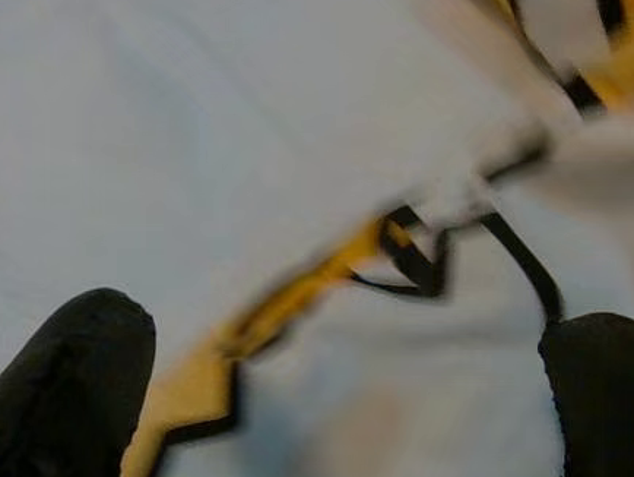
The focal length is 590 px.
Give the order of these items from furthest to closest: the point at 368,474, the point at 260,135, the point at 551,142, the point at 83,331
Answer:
the point at 260,135
the point at 551,142
the point at 368,474
the point at 83,331

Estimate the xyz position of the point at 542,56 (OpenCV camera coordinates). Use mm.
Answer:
(73, -59, 198)

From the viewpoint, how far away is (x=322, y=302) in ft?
0.56

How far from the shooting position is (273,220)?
7.79 inches

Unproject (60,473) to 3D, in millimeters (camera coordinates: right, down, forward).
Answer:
(-29, 26, 64)

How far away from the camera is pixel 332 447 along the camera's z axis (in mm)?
154

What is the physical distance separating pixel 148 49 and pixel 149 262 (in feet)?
0.31

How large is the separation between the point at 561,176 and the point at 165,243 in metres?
0.12

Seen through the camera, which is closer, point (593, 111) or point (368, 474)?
point (368, 474)

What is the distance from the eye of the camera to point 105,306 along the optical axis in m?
0.09

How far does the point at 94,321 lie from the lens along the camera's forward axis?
0.284 feet

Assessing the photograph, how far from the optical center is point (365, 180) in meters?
0.20

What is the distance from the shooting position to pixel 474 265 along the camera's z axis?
16.7 cm

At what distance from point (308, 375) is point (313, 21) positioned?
5.72 inches

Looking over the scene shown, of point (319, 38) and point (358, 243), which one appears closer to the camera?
point (358, 243)

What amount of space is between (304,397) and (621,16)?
144 millimetres

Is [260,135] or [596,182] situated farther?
[260,135]

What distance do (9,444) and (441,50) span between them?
0.20 m

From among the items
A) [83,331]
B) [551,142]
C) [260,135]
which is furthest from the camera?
[260,135]

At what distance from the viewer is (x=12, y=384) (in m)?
0.07

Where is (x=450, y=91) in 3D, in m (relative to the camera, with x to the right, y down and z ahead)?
(0.047, -0.051, 0.212)

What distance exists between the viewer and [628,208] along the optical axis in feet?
0.53

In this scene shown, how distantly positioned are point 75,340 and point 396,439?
0.10m
